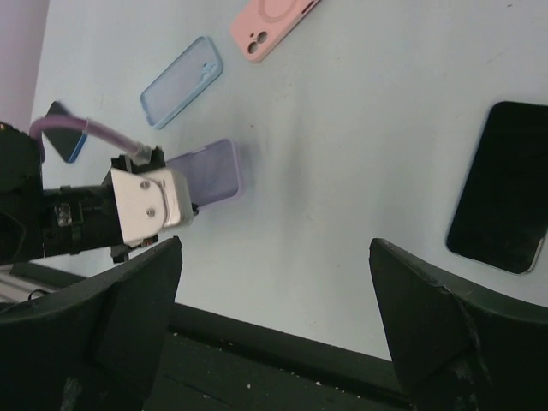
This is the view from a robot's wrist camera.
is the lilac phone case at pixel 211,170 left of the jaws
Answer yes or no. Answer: Yes
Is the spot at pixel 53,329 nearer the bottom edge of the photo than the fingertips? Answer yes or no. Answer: Yes
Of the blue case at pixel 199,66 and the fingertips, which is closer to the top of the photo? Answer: The blue case at pixel 199,66
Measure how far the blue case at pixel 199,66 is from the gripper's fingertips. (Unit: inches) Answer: Around 16.7 inches
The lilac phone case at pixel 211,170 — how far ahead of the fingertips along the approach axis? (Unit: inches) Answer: Around 8.4 inches
